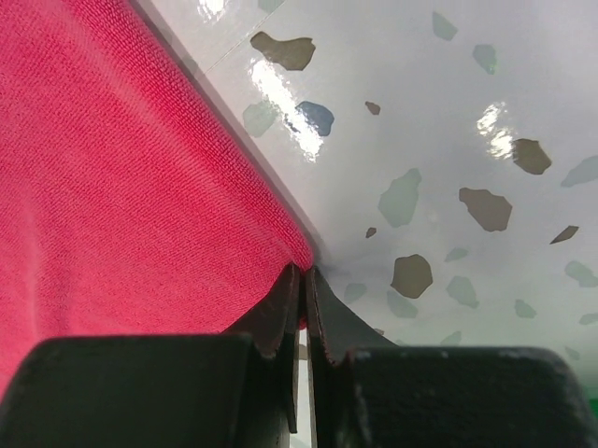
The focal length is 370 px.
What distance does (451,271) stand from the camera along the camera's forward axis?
0.14m

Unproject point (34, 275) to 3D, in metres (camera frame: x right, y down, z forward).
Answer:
(-0.135, 0.023, 0.180)

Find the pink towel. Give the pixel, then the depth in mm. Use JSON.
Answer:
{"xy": [112, 167], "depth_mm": 143}

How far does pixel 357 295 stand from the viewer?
0.504 ft

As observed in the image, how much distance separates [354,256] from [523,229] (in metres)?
0.06

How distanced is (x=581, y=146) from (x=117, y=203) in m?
0.17

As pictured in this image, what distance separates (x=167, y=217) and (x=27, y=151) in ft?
0.20

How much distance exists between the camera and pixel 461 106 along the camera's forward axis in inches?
4.22

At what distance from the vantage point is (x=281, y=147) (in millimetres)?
126

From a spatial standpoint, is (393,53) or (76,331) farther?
(76,331)

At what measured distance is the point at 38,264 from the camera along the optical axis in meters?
0.17

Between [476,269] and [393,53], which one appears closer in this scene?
[393,53]

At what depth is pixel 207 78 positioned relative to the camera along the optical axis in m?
0.12

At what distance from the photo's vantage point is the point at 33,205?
0.16 metres

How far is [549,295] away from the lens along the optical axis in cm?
13.4

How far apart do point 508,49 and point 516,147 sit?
2.8 centimetres

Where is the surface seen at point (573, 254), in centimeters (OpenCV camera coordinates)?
(9.1, 0.8, 12.4)

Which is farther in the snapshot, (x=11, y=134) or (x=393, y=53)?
(x=11, y=134)
